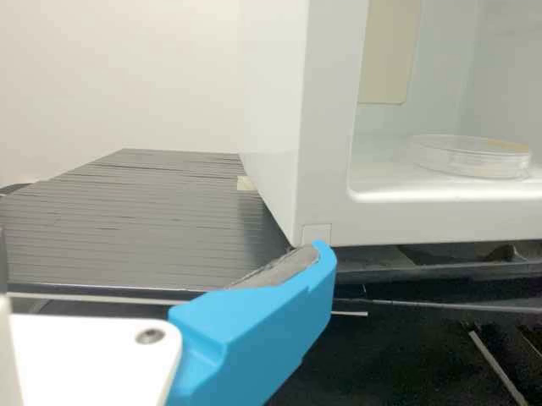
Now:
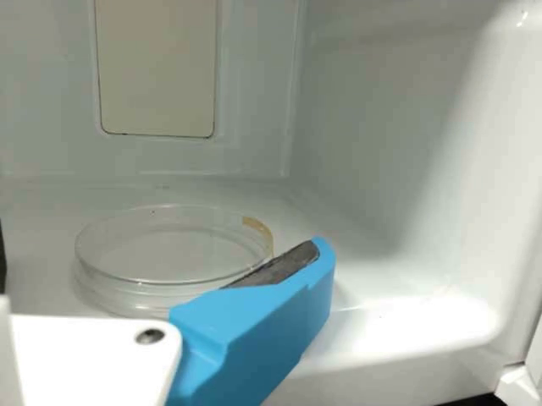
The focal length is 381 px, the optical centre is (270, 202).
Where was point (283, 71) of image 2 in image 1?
[458, 81]
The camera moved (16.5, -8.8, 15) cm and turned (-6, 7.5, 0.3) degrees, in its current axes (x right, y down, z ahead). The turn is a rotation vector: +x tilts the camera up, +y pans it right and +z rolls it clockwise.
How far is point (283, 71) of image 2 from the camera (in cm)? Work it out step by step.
In image 1: (458, 81)
Lens distortion: small
Without the rotation = (458, 81) rotated by (6, -7.5, -0.3) degrees = (405, 43)
Disparity in x = 405 - 283 = 122 px
Pixels from centre = 405 - 270 = 135 px
Depth = (focal length * move right - pixels from centre * move ahead) / disparity = (381 * 16.5 - 135 * 15) / 122 = (6286.5 - 2025) / 122 = 4261.5 / 122 = 34.9 cm
